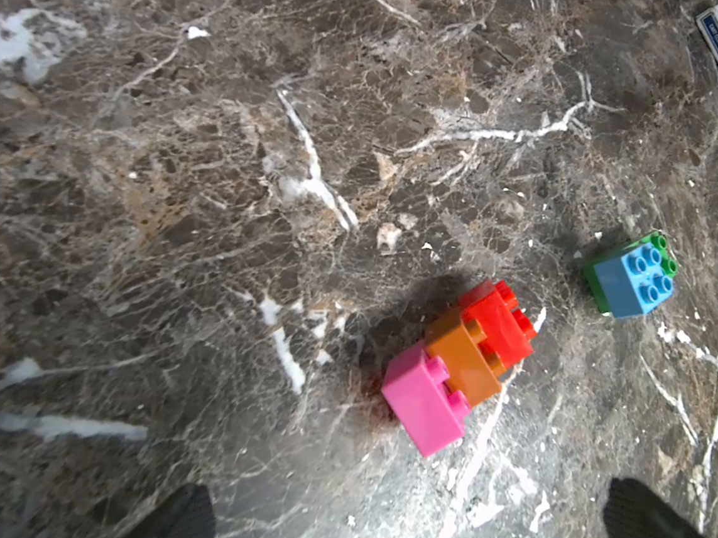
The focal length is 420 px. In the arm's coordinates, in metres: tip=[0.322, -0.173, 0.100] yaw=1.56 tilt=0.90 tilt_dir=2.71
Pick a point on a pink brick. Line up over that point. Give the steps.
Pink brick: pixel (433, 413)
Spot straight below the gripper: (304, 462)
Offset right in the picture ≈ 0.041 m
Offset up in the picture ≈ 0.017 m
Picture right, in the arm's axes = (cos(yaw), sin(yaw)) = (cos(1.56), sin(1.56)) = (0.011, 1.000)
Picture up, in the arm's axes = (-sin(yaw), cos(yaw)) = (-1.000, 0.011)
Move = offset right × picture right + offset up × picture up = 0.041 × (0.011, 1.000) + 0.017 × (-1.000, 0.011) = (-0.017, 0.041) m
Target = tip + move = (0.322, -0.173) + (-0.017, 0.041) = (0.305, -0.132) m
Length of the move = √((-0.017)² + 0.041²) = 0.044 m
Lined up already (within 0.02 m)? 0.044 ≥ 0.02, so no
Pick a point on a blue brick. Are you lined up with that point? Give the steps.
Blue brick: pixel (634, 279)
Spot straight below the gripper: (304, 462)
Offset right in the picture ≈ 0.170 m
Offset up in the picture ≈ 0.083 m
Picture right, in the arm's axes = (cos(yaw), sin(yaw)) = (cos(1.56), sin(1.56)) = (0.011, 1.000)
Picture up, in the arm's axes = (-sin(yaw), cos(yaw)) = (-1.000, 0.011)
Move = offset right × picture right + offset up × picture up = 0.170 × (0.011, 1.000) + 0.083 × (-1.000, 0.011) = (-0.081, 0.171) m
Target = tip + move = (0.322, -0.173) + (-0.081, 0.171) = (0.241, -0.002) m
Length of the move = √((-0.081)² + 0.171²) = 0.189 m
Lined up (within 0.02 m)? 0.189 ≥ 0.02, so no
